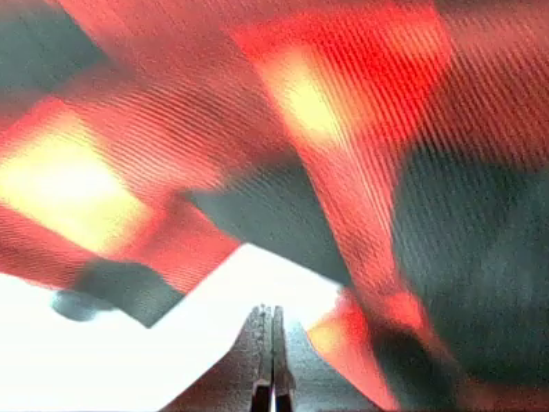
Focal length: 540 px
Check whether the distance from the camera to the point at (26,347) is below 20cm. No.
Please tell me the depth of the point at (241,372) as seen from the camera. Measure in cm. 9.4cm.
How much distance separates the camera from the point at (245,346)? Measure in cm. 10.9cm.
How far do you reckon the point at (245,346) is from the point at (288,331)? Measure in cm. 1.3cm.
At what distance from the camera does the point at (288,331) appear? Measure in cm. 11.8cm.
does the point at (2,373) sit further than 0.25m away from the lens Yes.
